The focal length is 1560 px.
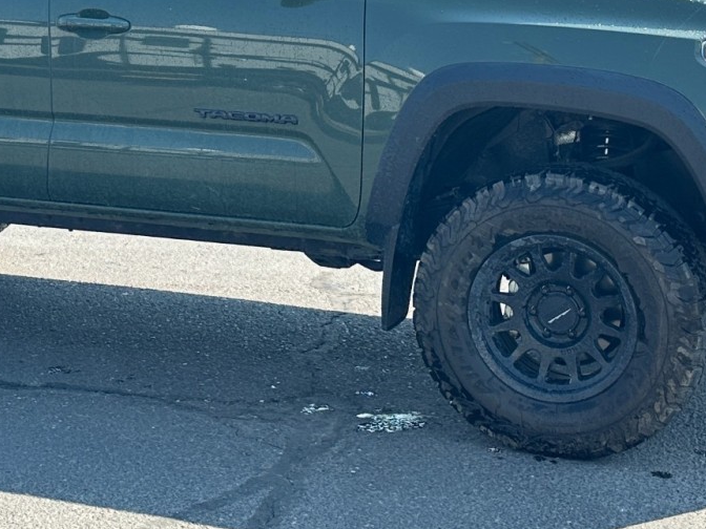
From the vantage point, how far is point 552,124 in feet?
16.8

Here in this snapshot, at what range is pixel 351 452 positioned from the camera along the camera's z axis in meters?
4.93

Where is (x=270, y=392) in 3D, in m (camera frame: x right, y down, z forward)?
(-0.29, 0.44, 5.51)

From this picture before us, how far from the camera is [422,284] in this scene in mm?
4958

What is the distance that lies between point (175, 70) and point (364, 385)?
133 centimetres

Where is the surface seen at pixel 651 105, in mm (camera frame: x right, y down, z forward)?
(880, -472, 4662)

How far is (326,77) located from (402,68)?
0.26m

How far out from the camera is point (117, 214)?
541 centimetres

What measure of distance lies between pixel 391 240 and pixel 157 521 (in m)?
1.24

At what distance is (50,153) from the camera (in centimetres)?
539

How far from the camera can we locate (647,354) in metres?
4.75

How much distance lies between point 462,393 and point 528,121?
0.94 m

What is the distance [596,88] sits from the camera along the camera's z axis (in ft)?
15.4

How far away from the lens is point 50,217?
5.56m

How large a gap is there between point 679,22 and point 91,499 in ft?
7.27

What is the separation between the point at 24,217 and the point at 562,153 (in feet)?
6.38

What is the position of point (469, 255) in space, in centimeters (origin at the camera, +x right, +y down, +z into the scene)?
(36, -3, 488)

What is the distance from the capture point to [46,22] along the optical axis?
5.33 metres
